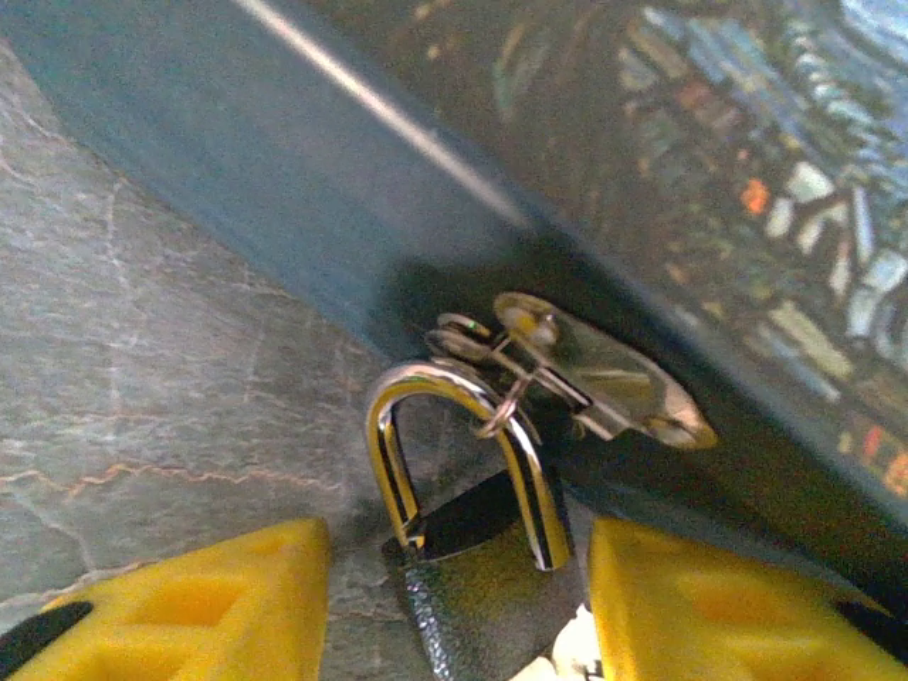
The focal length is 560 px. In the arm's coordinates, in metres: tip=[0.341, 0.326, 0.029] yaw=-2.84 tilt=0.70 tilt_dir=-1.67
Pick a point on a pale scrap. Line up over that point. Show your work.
Pale scrap: at (571, 651)
Going straight down, the gripper lands at: (462, 544)
Offset right in the image ≈ 0.021 m
Offset up in the image ≈ -0.019 m
Image right, in the arm's axes = (cos(yaw), sin(yaw)) = (cos(-2.84), sin(-2.84)) = (-0.955, -0.297)
Image up, in the arm's axes = (-sin(yaw), cos(yaw)) = (0.297, -0.955)
Move = offset right * image right + offset up * image up = 0.021 * (-0.955, -0.297) + (-0.019) * (0.297, -0.955) = (-0.026, 0.012) m
New position = tip + move = (0.341, 0.326) + (-0.026, 0.012) = (0.315, 0.338) m
Distance to move = sqrt((-0.026)^2 + 0.012^2) = 0.029 m
Lined up already (within 0.02 m)? 0.029 >= 0.02, so no
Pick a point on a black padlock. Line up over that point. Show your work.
Black padlock: at (483, 598)
Going straight down, the gripper lands at: (462, 544)
Offset right in the image ≈ 0.001 m
Offset up in the image ≈ -0.007 m
Image right, in the arm's axes = (cos(yaw), sin(yaw)) = (cos(-2.84), sin(-2.84)) = (-0.955, -0.297)
Image up, in the arm's axes = (-sin(yaw), cos(yaw)) = (0.297, -0.955)
Move = offset right * image right + offset up * image up = 0.001 * (-0.955, -0.297) + (-0.007) * (0.297, -0.955) = (-0.003, 0.006) m
New position = tip + move = (0.341, 0.326) + (-0.003, 0.006) = (0.338, 0.332) m
Distance to move = sqrt((-0.003)^2 + 0.006^2) = 0.007 m
Lined up already (within 0.02 m)? 0.007 < 0.02, so yes
